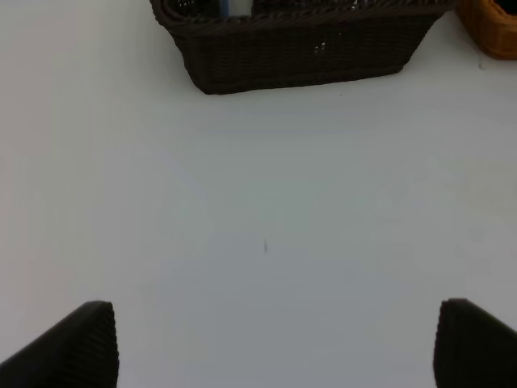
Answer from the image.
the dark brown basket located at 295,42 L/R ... right
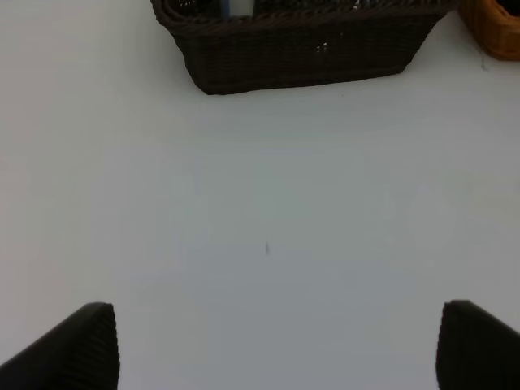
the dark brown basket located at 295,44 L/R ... right
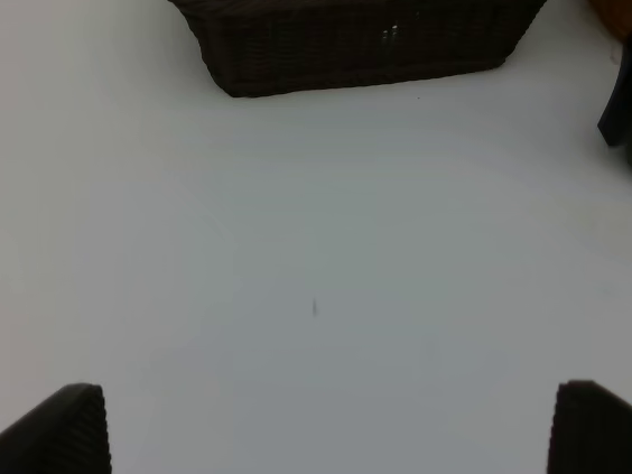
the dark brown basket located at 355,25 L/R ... right
